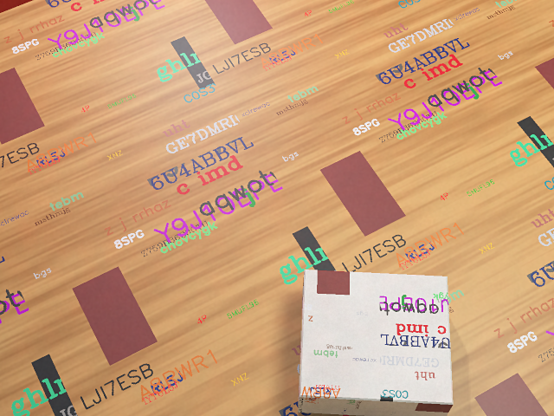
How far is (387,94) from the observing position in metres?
0.606

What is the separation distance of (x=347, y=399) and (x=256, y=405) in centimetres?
5.6

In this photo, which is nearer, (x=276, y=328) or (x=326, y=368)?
(x=326, y=368)

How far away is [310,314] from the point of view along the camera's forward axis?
498 millimetres

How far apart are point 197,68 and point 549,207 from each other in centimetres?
24.7

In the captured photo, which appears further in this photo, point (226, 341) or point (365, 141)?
point (365, 141)

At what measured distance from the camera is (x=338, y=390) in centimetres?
47.8

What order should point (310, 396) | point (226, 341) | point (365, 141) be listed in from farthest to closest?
point (365, 141) → point (226, 341) → point (310, 396)

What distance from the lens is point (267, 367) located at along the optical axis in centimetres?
51.4

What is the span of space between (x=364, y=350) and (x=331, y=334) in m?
0.020

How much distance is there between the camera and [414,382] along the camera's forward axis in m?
0.480

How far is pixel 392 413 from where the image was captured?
49.4 centimetres

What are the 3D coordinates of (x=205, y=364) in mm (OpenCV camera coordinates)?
(-40, 88, 514)

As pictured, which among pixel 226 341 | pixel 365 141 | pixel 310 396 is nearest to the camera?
pixel 310 396

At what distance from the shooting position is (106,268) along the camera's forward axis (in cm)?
54.3

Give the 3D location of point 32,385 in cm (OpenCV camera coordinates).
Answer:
(-13.6, 9.9, 50.8)

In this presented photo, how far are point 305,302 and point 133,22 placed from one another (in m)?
0.253

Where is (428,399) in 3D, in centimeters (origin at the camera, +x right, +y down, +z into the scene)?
(7.9, 10.0, 47.6)

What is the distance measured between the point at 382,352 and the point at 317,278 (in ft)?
0.180

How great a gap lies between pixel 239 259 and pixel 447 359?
13.7cm

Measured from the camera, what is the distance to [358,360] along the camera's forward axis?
48.5cm

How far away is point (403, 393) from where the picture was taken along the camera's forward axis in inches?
18.78
